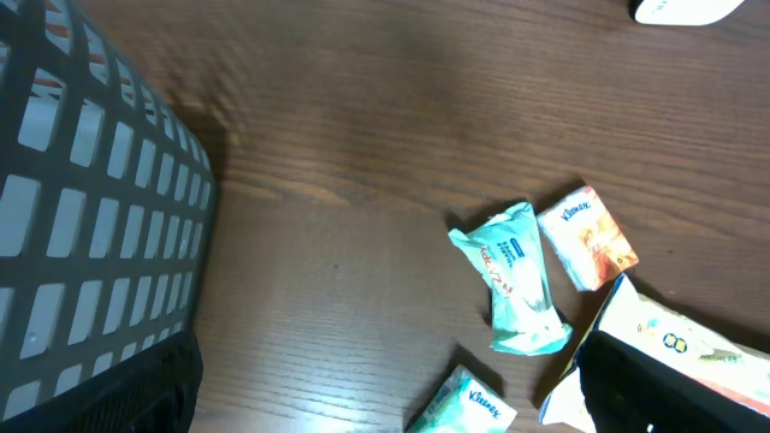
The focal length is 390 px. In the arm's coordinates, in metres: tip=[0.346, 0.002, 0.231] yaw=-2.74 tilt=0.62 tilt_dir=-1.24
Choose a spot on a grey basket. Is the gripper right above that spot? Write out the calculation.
Grey basket: pixel (108, 187)
Going straight down, the gripper lands at: (372, 302)
Gap right in the image ≈ -0.118 m
Gap up in the image ≈ 0.057 m
Image right, in the arm's axes = (cos(yaw), sin(yaw)) = (cos(-2.74), sin(-2.74)) = (-0.920, -0.391)
Image up, in the arm's axes = (-sin(yaw), cos(yaw)) = (0.391, -0.920)
Move = gap right × image right + gap up × image up = -0.118 × (-0.920, -0.391) + 0.057 × (0.391, -0.920) = (0.131, -0.006) m
Goal = tip + move = (0.346, 0.002) + (0.131, -0.006) = (0.477, -0.004) m
Distance to move = √(0.131² + (-0.006)²) = 0.131 m
Lined up (within 0.02 m)? 0.131 ≥ 0.02, so no
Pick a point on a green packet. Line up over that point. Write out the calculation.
Green packet: pixel (501, 247)
Going straight down, the gripper lands at: (372, 302)
Gap right in the image ≈ 0.099 m
Gap up in the image ≈ 0.045 m
Image right, in the arm's axes = (cos(yaw), sin(yaw)) = (cos(-2.74), sin(-2.74)) = (-0.920, -0.391)
Image up, in the arm's axes = (-sin(yaw), cos(yaw)) = (0.391, -0.920)
Move = gap right × image right + gap up × image up = 0.099 × (-0.920, -0.391) + 0.045 × (0.391, -0.920) = (-0.073, -0.080) m
Goal = tip + move = (0.346, 0.002) + (-0.073, -0.080) = (0.273, -0.078) m
Distance to move = √((-0.073)² + (-0.080)²) = 0.108 m
Lined up before moving (within 0.02 m)? 0.108 ≥ 0.02, so no
